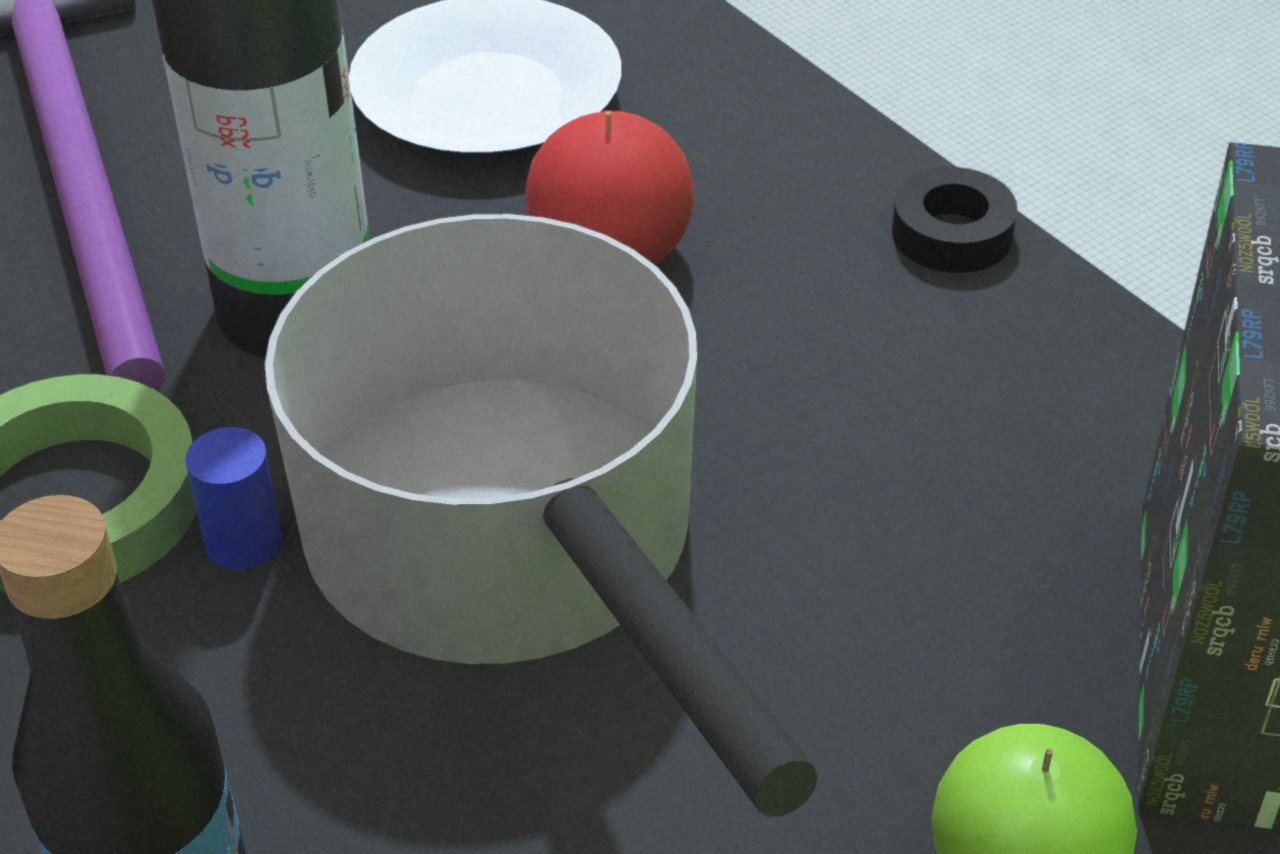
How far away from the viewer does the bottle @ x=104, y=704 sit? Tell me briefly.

Depth: 580 millimeters.

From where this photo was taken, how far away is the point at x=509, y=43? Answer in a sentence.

I'd estimate 1115 millimeters.

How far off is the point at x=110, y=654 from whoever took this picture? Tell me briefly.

571 millimeters.

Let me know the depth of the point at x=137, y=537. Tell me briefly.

838 millimeters, roughly.

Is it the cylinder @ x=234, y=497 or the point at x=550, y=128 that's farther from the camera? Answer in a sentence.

That would be the point at x=550, y=128.

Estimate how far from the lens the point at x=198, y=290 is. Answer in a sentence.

That's 980 millimeters.

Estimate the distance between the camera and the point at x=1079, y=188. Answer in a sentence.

Its depth is about 2436 millimeters.

